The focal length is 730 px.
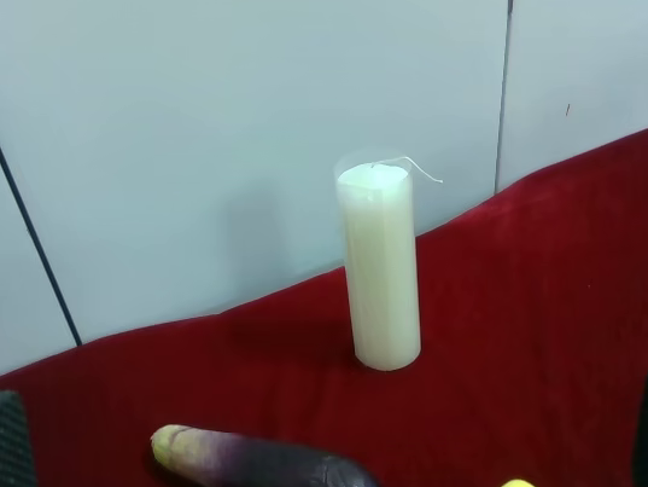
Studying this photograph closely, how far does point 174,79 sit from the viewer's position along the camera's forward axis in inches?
19.54

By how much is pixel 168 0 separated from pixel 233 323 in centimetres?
24.2

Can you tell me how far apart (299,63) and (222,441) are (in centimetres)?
26.8

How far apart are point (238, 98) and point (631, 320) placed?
0.328 metres

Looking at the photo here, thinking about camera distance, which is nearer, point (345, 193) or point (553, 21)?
point (345, 193)

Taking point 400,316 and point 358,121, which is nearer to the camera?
point 400,316

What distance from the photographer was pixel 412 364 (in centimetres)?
52.7

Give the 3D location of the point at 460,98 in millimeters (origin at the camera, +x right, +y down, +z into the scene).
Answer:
(113, -121, 620)

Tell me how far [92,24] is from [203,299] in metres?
0.237

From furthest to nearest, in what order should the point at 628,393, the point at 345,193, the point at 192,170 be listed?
the point at 192,170, the point at 628,393, the point at 345,193

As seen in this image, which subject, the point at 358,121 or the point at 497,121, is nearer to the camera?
the point at 358,121

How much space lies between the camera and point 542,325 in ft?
1.801

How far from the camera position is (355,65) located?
1.823ft

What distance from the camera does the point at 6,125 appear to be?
46.2cm

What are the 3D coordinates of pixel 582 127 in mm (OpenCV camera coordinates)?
(244, -109, 708)

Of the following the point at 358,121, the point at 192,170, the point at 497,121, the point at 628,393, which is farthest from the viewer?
the point at 497,121

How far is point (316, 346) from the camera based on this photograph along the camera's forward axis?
54.9 centimetres

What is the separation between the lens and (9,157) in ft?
1.555

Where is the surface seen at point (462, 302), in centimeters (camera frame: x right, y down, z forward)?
(10.8, 4.6, 57.6)

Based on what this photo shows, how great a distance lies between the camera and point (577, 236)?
0.630 m

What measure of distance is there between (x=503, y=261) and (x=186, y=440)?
0.301 metres

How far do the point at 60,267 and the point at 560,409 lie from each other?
35.9cm

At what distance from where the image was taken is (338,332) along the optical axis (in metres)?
0.558
